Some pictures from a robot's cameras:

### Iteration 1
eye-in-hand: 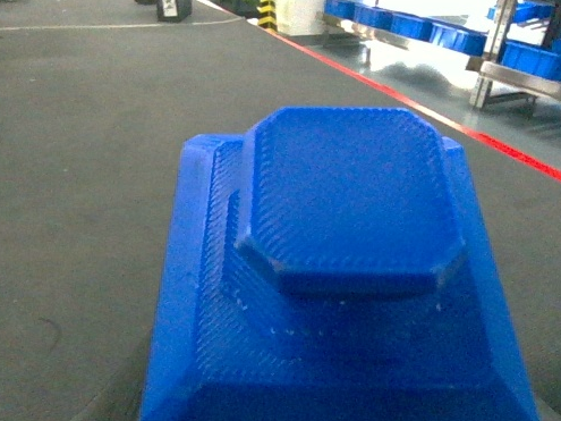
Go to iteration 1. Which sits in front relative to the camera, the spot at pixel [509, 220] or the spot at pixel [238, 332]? the spot at pixel [238, 332]

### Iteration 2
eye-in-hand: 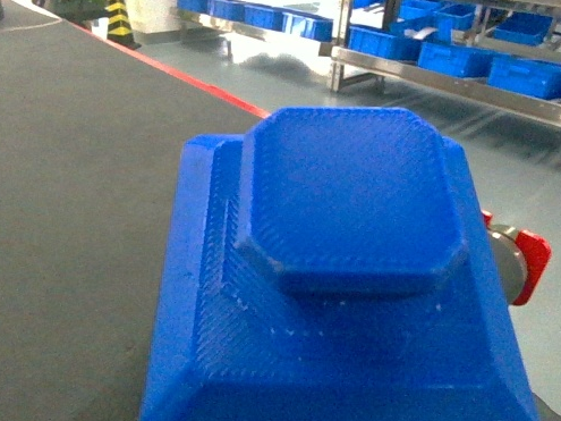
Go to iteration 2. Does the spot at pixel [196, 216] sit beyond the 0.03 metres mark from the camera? yep
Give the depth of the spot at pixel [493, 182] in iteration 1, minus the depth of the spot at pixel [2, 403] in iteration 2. 0.327 metres
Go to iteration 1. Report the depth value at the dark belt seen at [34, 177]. 0.557 metres
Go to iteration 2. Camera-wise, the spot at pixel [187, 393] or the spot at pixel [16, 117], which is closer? the spot at pixel [187, 393]
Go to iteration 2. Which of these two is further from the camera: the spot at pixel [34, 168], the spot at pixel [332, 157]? the spot at pixel [34, 168]
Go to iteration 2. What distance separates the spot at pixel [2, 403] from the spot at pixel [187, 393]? 0.307 metres
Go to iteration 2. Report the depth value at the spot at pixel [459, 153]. 0.081 metres
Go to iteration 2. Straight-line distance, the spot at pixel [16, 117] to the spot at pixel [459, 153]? 0.796 metres
